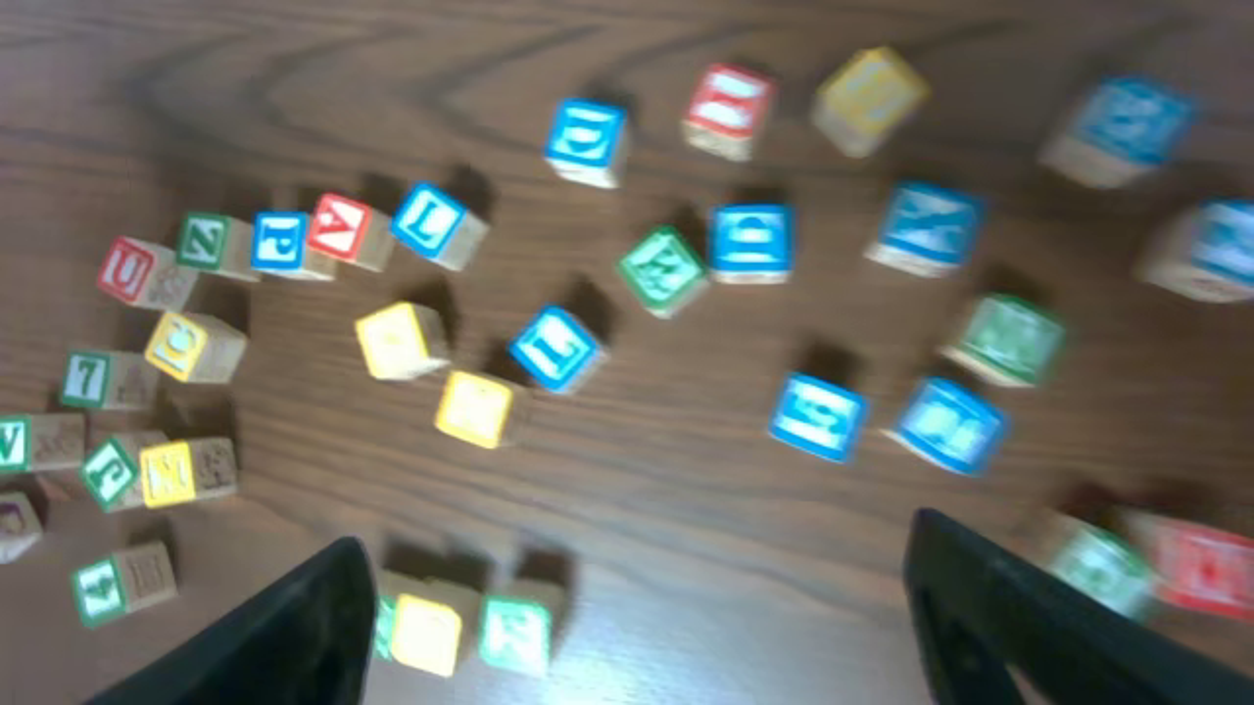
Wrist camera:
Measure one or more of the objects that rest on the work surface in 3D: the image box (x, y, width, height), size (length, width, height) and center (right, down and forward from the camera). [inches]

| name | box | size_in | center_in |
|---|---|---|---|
| yellow letter block | [813, 47, 116, 112] | [1.5, 1.4, 1.2] | [4.3, -4.4, 11.6] |
| blue letter block | [709, 204, 85, 80] | [1.4, 1.2, 1.2] | [2.3, -1.9, 11.8] |
| yellow letter block | [357, 302, 92, 78] | [1.4, 1.3, 1.2] | [-4.4, -0.2, 12.8] |
| yellow letter block | [145, 311, 102, 73] | [1.3, 1.3, 1.2] | [-9.2, -0.2, 13.6] |

